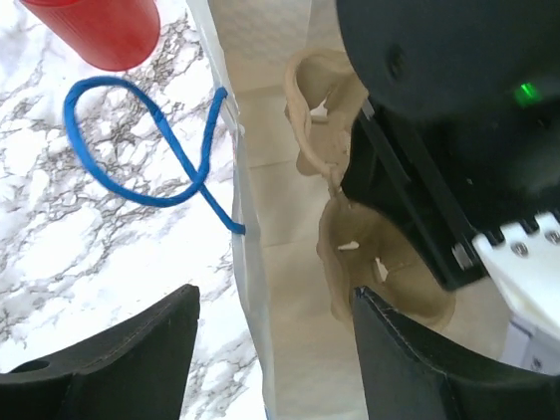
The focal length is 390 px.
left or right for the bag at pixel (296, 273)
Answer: right
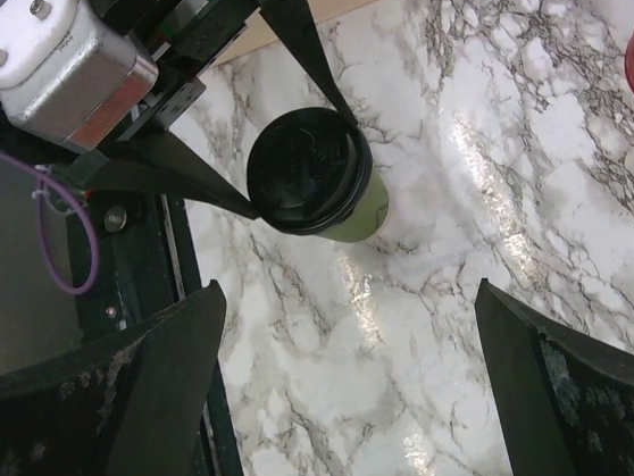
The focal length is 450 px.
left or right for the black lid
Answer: left
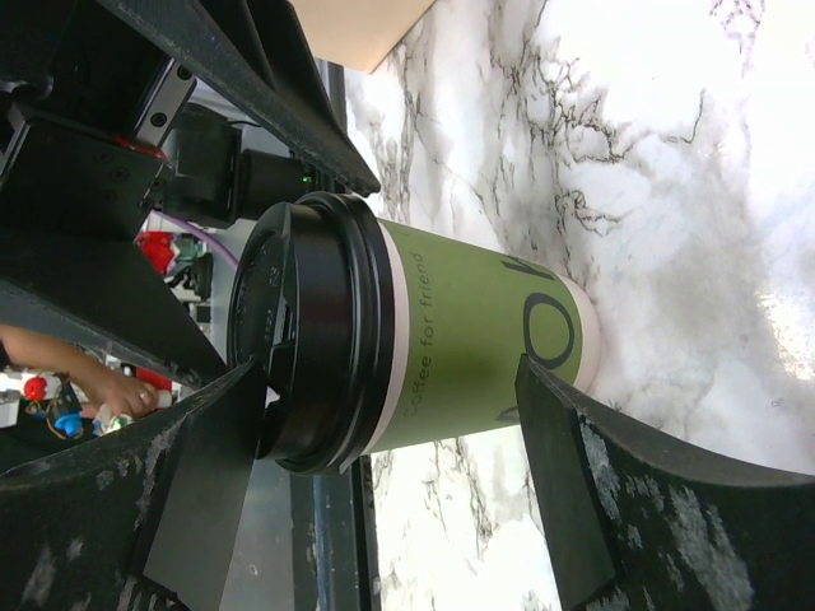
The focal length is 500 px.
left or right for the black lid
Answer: left
